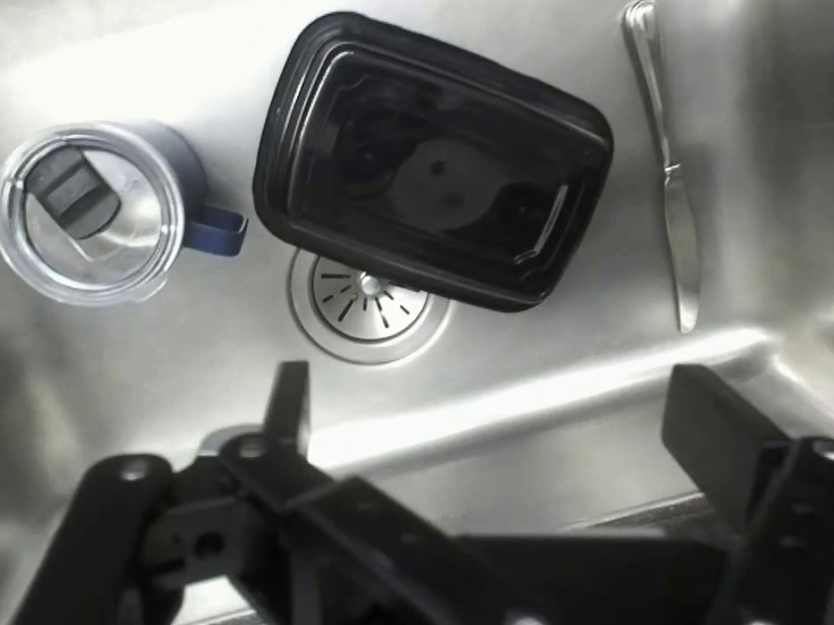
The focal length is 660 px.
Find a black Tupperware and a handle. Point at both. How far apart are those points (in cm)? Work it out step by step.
Black Tupperware: at (431, 165), depth ≈ 38.1 cm
Handle: at (209, 239), depth ≈ 34.4 cm
Offset across the image ≈ 12.8 cm
Depth offset = 38.1 − 34.4 = 3.7 cm
Distance = √(offset across the image² + depth offset²) = √(12.8² + 3.7²) = 13.3 cm
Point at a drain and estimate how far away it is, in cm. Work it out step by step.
Location: (372, 319)
Opposite edges: (289, 293), (429, 341)
Size in the image = √((429 − 289)² + (341 − 293)²) = 148 px
Physical size ≈ 10.6 cm
Depth = focal length × physical size ÷ size in the image = 660 × 10.6 ÷ 148 = 47.3 cm
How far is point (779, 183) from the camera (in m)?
0.416
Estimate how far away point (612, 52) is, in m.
0.419
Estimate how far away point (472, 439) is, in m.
0.488
